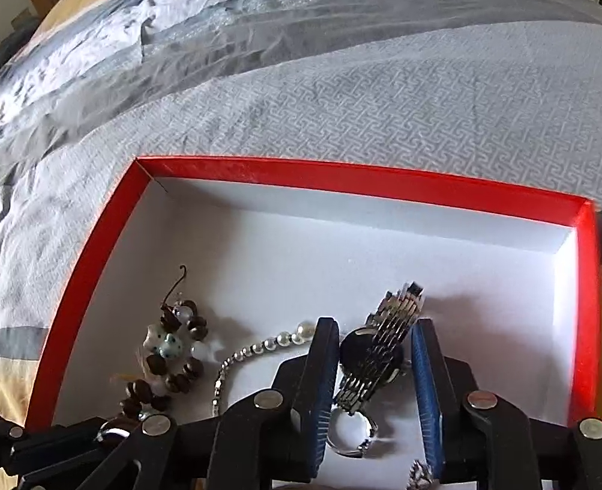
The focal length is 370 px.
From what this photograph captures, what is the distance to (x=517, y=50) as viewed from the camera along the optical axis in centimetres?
19.6

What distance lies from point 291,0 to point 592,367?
1.387 feet

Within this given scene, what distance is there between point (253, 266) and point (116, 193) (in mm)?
81

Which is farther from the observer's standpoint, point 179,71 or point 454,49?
point 179,71

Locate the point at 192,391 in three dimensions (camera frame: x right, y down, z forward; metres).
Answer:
(-0.048, 0.061, 0.145)

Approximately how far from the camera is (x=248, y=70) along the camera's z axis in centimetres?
26.0

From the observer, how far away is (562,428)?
6.1 centimetres

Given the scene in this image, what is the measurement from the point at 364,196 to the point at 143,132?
0.202 m

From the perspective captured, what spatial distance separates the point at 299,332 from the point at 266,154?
10.3 centimetres

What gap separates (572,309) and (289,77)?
220 mm

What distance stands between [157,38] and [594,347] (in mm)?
533

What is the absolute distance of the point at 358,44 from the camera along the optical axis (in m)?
0.242

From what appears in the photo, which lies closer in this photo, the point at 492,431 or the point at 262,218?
the point at 492,431

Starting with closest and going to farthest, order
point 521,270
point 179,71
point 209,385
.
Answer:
point 521,270, point 209,385, point 179,71

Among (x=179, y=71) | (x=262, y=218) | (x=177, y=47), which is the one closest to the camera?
(x=262, y=218)

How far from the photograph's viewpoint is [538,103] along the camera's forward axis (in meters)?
0.165

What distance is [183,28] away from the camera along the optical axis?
15.78 inches

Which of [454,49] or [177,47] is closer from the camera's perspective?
[454,49]

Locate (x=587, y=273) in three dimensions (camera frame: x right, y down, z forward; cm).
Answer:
(8.5, 0.9, 8.7)

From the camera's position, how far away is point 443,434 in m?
0.067

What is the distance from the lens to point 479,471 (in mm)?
59

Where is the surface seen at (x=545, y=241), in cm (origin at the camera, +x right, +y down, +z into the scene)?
(8.8, -0.1, 11.3)

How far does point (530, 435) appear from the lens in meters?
0.058
